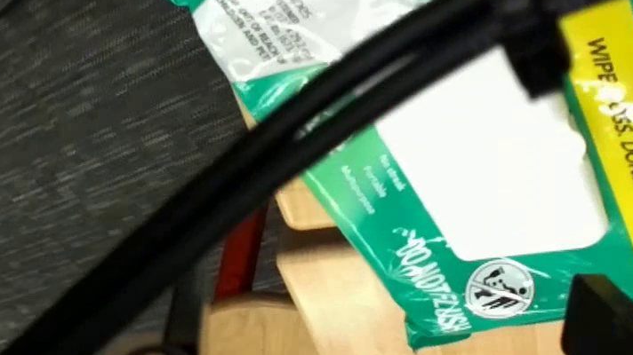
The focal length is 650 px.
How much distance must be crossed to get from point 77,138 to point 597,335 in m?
1.517

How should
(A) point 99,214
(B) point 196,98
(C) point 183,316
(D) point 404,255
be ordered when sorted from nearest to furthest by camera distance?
(C) point 183,316 → (D) point 404,255 → (B) point 196,98 → (A) point 99,214

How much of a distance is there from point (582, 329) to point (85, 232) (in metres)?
1.719

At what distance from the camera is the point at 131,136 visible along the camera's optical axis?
1.493 m

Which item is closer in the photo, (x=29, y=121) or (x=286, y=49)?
(x=286, y=49)

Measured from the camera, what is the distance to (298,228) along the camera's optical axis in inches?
13.53

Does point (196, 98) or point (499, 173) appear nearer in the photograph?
point (499, 173)

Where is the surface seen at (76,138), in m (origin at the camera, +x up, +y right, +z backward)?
(0.092, -0.568, -1.525)

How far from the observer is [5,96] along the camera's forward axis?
1477mm

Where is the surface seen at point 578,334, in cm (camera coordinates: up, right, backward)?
(-3.8, 6.2, -15.8)

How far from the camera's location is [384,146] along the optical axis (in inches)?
10.09

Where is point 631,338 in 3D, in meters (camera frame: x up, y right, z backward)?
(-0.033, 0.064, -0.136)

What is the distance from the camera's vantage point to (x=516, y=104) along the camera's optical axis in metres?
0.224

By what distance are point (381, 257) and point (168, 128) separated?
123.3cm

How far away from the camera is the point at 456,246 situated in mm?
278

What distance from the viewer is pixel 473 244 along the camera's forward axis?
0.901 feet

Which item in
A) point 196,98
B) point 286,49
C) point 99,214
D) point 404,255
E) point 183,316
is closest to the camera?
point 183,316

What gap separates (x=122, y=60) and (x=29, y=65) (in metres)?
0.224

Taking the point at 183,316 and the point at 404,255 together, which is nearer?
the point at 183,316

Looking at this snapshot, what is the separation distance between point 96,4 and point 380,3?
47.64 inches

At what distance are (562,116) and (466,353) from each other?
0.683 feet

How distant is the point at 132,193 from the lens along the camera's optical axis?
1610mm

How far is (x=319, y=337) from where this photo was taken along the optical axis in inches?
15.68
